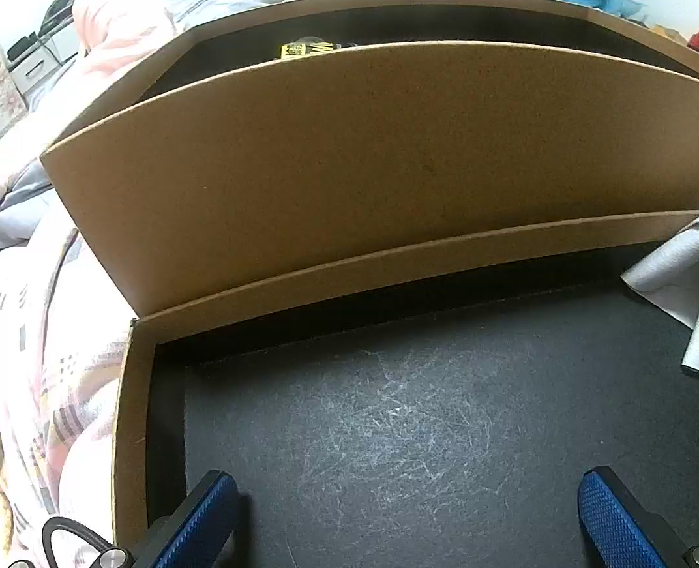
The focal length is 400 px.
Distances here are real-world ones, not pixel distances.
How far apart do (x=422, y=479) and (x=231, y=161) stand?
0.10m

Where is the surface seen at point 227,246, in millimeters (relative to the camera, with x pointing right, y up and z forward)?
(-35, 11, 112)

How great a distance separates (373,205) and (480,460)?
82mm

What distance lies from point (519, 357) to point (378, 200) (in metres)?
0.07

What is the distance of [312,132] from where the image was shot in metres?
0.09

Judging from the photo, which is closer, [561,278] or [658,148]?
[658,148]

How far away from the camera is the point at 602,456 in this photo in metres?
0.10

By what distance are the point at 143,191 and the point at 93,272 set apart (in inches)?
3.34

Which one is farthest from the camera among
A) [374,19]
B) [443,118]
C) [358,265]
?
[374,19]

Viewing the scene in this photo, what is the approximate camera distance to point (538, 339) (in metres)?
0.13

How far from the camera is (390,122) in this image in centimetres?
9.2

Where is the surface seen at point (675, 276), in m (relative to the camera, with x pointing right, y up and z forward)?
(0.124, 0.009, 0.118)

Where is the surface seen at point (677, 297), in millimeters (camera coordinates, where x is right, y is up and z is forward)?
(129, 1, 121)

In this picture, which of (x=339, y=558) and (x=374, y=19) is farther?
(x=374, y=19)

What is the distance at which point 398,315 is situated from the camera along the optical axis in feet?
0.47

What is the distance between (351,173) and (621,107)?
8.1 centimetres

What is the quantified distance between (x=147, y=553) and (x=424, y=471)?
8.2cm

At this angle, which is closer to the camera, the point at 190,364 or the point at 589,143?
the point at 589,143

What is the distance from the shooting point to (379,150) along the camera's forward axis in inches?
3.83

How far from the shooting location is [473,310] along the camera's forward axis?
140mm

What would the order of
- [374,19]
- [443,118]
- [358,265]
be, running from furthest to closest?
[374,19], [358,265], [443,118]

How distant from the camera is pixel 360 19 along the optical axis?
25.0 cm

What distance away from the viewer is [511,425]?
0.11 meters
